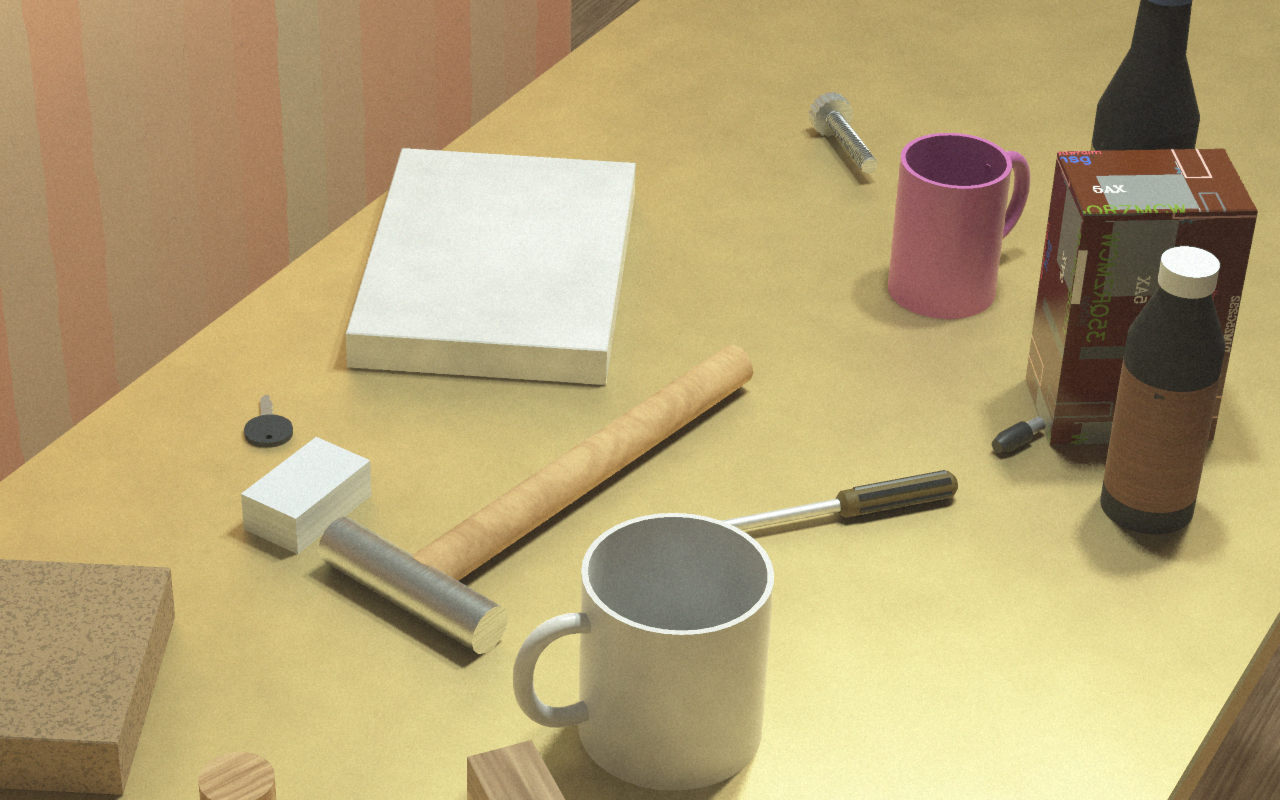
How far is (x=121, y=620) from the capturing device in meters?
1.288

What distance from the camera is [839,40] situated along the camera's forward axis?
1.890 m

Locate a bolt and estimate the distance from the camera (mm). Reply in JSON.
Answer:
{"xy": [837, 123], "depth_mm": 1750}

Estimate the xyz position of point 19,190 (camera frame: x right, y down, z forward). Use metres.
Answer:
(-0.413, -0.140, 1.737)

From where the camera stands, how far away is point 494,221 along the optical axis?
162.2 cm

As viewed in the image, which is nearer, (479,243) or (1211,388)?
(1211,388)

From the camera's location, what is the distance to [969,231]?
1.558 meters

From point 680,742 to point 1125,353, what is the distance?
1.118 feet

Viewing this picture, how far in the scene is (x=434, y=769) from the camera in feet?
4.122

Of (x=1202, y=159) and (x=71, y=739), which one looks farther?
(x=1202, y=159)

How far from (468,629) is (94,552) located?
0.716 feet

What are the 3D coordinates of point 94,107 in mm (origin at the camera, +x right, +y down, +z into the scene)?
(-372, -200, 1780)

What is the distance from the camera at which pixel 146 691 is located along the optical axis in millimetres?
1278

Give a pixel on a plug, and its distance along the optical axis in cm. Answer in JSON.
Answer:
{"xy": [1017, 435], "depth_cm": 147.7}

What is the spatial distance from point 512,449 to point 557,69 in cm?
45.4

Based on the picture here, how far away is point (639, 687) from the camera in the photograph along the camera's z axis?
1216 millimetres

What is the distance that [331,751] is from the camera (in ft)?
4.148

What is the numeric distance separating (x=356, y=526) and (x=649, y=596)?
17.4 cm

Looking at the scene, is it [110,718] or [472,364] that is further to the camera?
[472,364]
